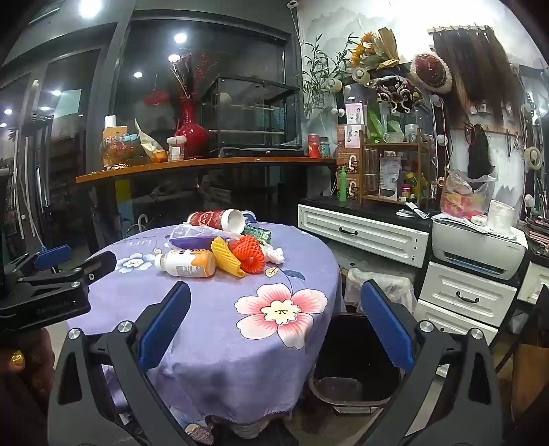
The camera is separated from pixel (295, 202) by 1829 millimeters.
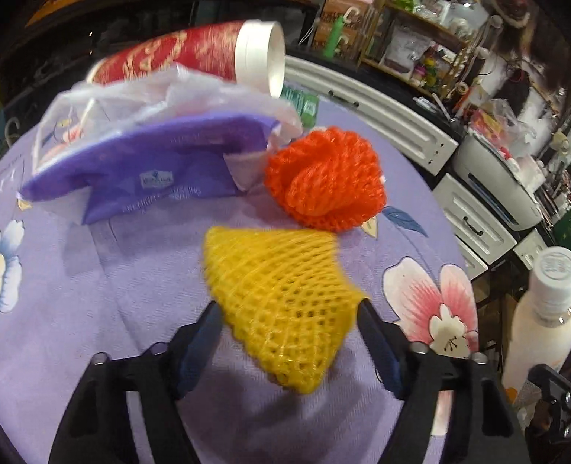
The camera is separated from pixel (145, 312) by 109 millimeters.
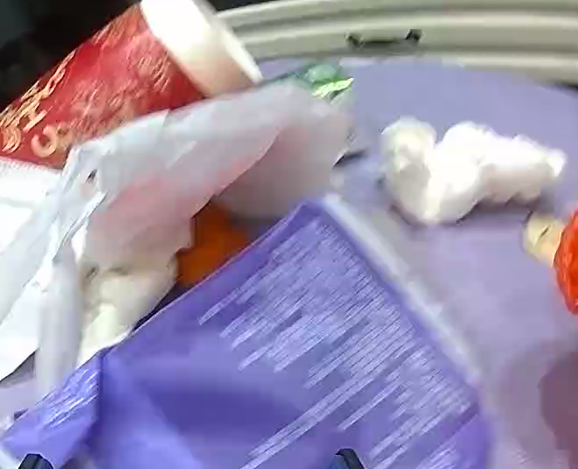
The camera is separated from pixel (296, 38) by 825 millimeters.
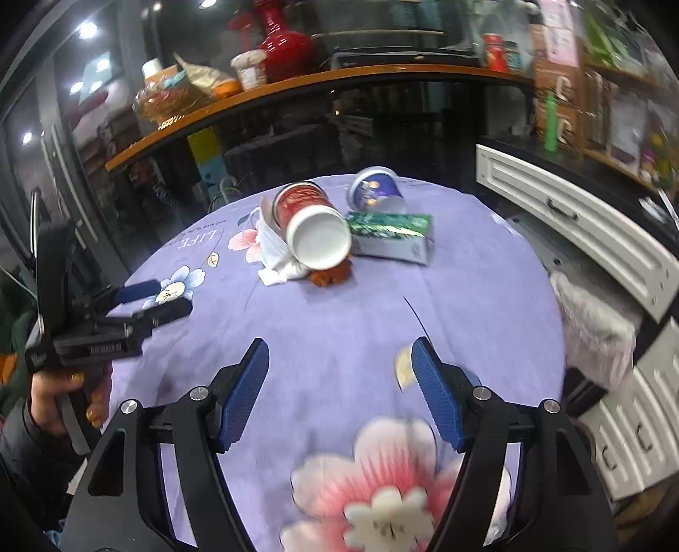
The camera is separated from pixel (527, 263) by 272 millimeters.
